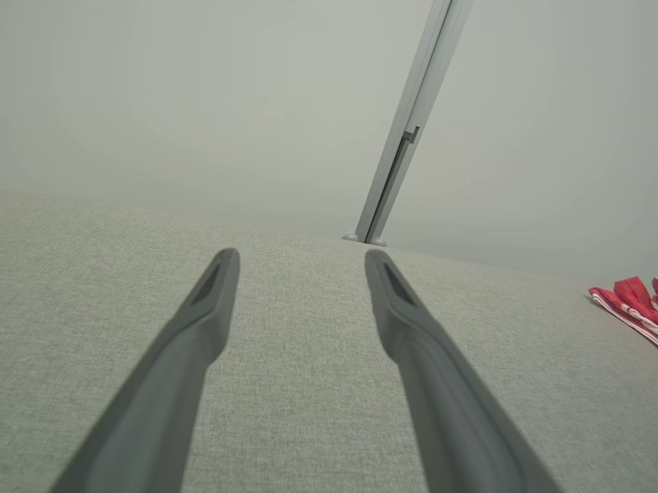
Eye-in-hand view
Is point (229,122) more in the foreground than point (623,203)?
1. Yes
2. No

1

Is point (143,57) more in the foreground than point (297,383)?
1. No
2. Yes

1

Is point (438,38) more in the foreground than point (401,198)?
1. No
2. Yes

2

how far between point (401,198) and point (229,122)
1. 0.26 meters
2. 0.40 meters

2

If I'm looking through this camera, how far away is point (555,29)?
1. 0.62 meters
2. 1.15 meters

1

what's the real distance point (297,383) to point (438,38)
1. 2.41 meters
2. 4.63 meters
3. 0.65 meters
4. 1.26 meters

3

How far is point (623,203) from point (555,29)?
1. 0.87 meters
2. 0.46 meters

2

